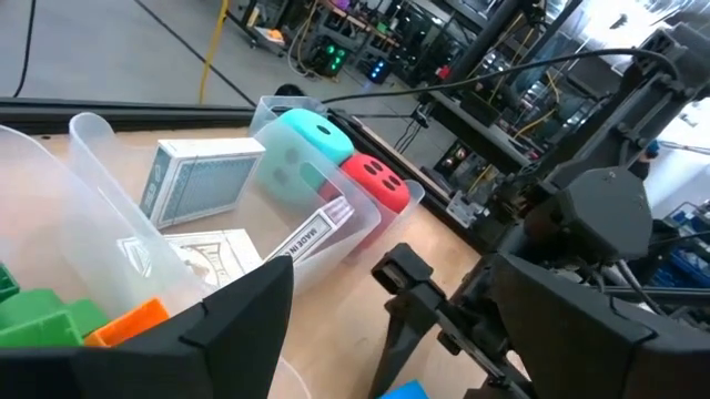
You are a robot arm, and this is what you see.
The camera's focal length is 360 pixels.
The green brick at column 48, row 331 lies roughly 116mm from the fingertips.
